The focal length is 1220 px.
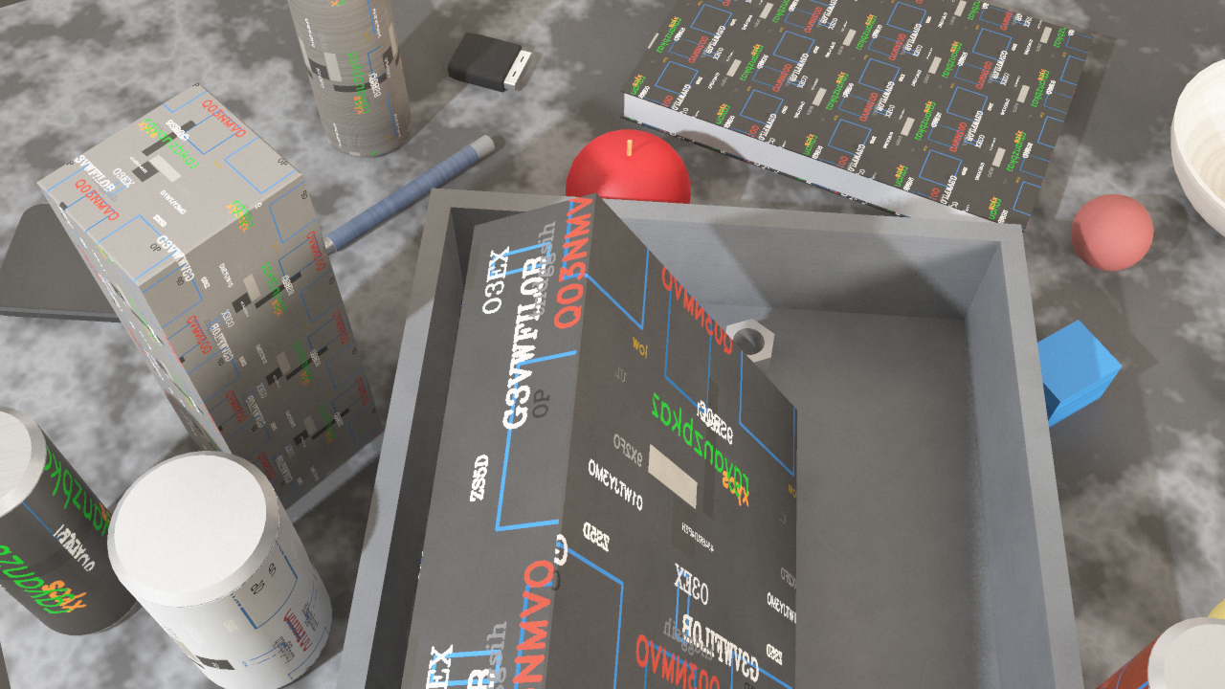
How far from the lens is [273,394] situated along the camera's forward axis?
53.7 centimetres

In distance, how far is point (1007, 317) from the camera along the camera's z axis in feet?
1.935

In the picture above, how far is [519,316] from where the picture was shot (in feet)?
1.426

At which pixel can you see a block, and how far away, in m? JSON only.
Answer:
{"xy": [1074, 370], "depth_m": 0.620}

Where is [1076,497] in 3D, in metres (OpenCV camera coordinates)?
(0.235, 0.077, 0.618)

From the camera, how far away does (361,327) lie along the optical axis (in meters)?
0.667

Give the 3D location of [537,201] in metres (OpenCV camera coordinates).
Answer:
(-0.038, -0.073, 0.620)

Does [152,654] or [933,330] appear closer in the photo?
[152,654]

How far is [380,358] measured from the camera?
0.657 meters

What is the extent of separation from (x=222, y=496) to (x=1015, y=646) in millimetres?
348

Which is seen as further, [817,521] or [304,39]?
[304,39]

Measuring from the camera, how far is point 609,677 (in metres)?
0.393

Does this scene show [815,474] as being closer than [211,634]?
No

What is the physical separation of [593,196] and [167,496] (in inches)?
8.13

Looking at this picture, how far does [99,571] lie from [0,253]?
0.811 feet

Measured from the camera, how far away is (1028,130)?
71.7 cm

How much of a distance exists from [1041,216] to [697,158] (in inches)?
8.07

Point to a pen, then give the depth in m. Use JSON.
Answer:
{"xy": [409, 194], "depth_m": 0.705}

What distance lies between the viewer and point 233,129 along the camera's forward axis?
0.470 metres
